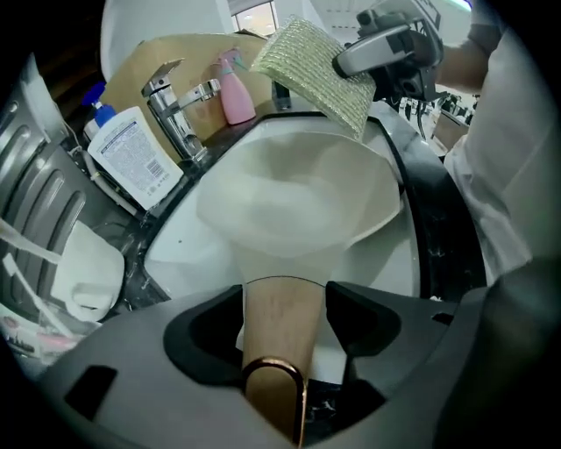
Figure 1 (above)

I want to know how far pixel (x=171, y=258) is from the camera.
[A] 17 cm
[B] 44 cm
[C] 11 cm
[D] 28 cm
[A]
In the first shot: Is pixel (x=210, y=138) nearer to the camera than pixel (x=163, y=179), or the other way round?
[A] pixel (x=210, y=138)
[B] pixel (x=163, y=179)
[B]
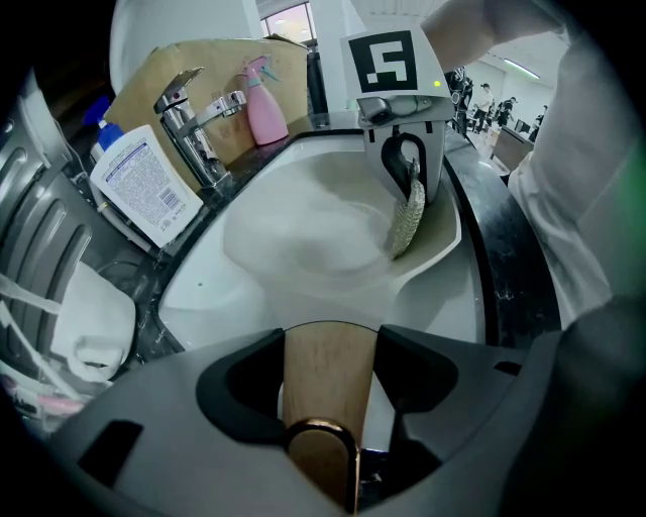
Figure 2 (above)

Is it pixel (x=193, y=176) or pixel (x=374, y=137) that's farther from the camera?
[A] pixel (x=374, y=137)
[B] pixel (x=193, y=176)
[B]
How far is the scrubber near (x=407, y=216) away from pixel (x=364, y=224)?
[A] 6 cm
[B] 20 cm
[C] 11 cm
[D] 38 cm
[C]
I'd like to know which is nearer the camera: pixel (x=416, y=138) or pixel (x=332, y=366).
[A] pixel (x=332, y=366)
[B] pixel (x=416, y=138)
[A]
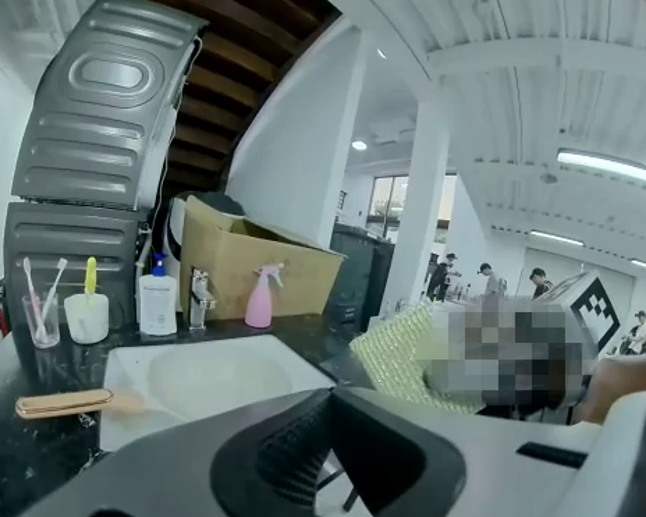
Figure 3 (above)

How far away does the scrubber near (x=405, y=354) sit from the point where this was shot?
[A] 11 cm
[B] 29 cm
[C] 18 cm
[C]
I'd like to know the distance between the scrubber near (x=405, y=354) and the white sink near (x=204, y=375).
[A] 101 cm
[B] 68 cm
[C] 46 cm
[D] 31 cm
[C]
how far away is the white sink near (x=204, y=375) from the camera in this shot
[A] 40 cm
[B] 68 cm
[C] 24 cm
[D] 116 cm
[A]
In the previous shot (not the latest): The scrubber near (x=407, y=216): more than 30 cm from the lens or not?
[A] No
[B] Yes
[A]
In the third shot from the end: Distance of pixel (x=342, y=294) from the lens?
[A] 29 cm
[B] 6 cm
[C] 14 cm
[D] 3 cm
[B]
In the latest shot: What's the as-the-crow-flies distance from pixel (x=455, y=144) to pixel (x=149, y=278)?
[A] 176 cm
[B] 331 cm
[B]
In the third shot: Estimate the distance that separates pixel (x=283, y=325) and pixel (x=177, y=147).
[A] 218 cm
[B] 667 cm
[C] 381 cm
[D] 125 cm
[A]
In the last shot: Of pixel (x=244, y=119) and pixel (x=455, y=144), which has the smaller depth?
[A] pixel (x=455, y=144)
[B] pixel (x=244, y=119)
[B]
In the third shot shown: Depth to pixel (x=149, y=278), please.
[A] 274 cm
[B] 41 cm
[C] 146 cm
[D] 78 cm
[B]
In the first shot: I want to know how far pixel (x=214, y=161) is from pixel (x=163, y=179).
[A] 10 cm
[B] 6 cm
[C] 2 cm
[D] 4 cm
[A]
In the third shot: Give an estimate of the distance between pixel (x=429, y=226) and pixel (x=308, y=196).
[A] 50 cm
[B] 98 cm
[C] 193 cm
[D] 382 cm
[B]
